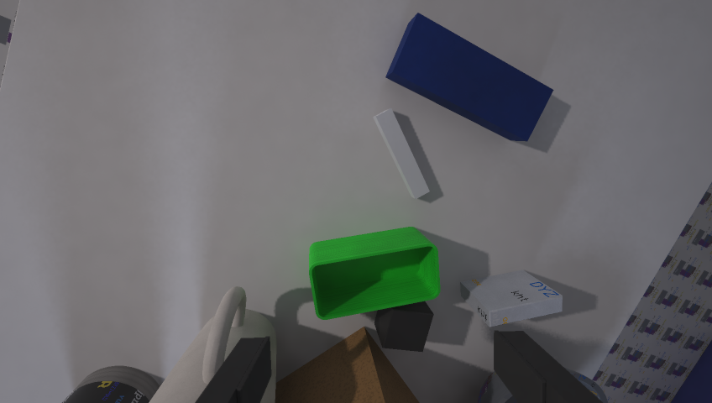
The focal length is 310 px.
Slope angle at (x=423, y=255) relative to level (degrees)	90
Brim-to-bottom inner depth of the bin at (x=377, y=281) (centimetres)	4
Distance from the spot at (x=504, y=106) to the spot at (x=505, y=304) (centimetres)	14
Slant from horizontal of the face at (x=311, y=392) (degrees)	90
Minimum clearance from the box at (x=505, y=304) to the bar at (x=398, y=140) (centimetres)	9
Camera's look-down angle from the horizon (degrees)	75
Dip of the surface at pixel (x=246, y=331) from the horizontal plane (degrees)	85
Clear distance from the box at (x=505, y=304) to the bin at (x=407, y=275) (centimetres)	4
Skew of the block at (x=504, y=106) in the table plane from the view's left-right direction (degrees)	24
